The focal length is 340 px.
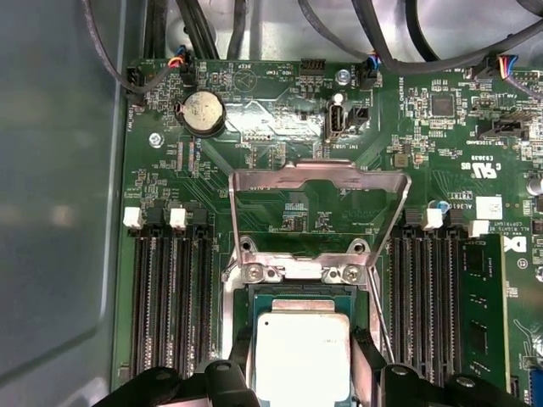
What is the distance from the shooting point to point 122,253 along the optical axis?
16.2 centimetres

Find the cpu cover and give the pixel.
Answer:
(318, 176)

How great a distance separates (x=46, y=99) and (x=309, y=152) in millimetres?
112

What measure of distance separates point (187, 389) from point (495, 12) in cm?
24.5

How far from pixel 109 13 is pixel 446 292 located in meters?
0.206

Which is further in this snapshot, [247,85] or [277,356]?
[247,85]

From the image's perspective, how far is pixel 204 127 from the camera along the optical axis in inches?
6.55

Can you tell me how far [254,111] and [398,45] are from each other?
0.093 m

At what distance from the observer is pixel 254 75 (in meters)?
0.173

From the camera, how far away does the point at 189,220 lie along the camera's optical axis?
160 millimetres

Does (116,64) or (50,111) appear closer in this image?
(50,111)

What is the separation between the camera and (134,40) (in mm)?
179

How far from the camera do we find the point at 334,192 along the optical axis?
0.168 metres

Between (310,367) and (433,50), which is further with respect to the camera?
(433,50)

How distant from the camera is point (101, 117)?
0.496ft

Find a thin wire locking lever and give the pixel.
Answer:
(382,326)

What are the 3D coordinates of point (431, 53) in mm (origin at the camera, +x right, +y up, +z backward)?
(86, 84, -178)

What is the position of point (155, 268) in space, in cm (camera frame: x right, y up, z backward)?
(-5.5, -2.8, -16.1)

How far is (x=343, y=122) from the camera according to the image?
0.158m
